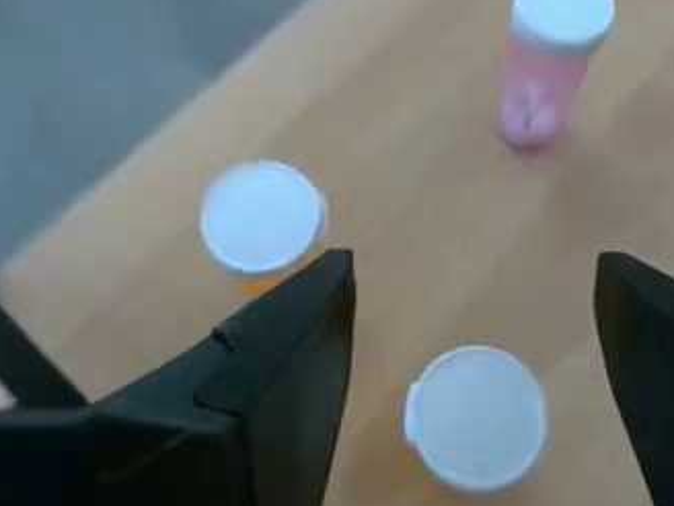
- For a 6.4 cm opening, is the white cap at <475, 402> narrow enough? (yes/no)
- Yes
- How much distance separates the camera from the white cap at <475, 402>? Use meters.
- 0.128 m
